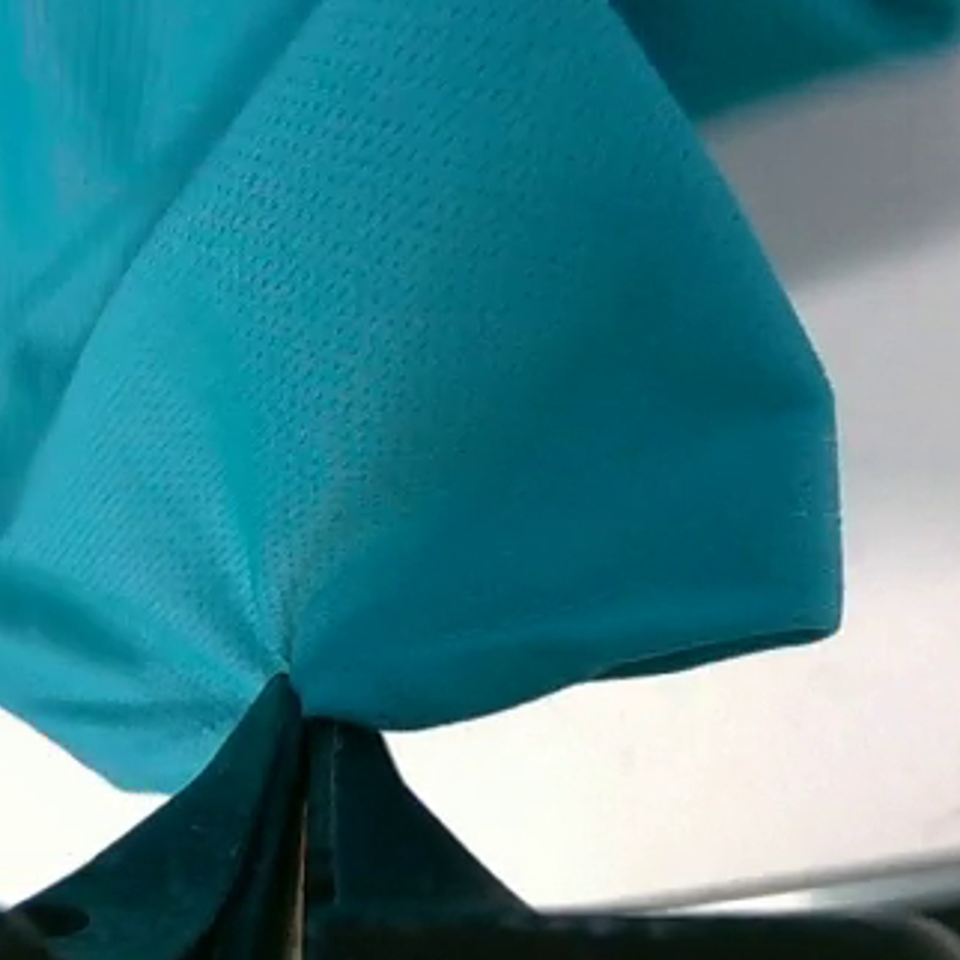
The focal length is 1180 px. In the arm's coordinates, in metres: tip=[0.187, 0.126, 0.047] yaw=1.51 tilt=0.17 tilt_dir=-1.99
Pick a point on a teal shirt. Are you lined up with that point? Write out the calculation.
Teal shirt: at (192, 275)
Going straight down, the gripper lands at: (367, 490)
Gap right in the picture ≈ -0.018 m
Gap up in the picture ≈ 0.045 m
Picture right, in the arm's axes = (cos(yaw), sin(yaw)) = (cos(1.51), sin(1.51)) = (0.061, 0.998)
Picture up, in the arm's axes = (-sin(yaw), cos(yaw)) = (-0.998, 0.061)
Move = gap right * picture right + gap up * picture up = -0.018 * (0.061, 0.998) + 0.045 * (-0.998, 0.061) = (-0.046, -0.015) m
Target = tip + move = (0.187, 0.126) + (-0.046, -0.015) = (0.141, 0.111) m
Distance to move = sqrt((-0.046)^2 + (-0.015)^2) = 0.048 m
Lined up (within 0.02 m)? 0.048 >= 0.02, so no
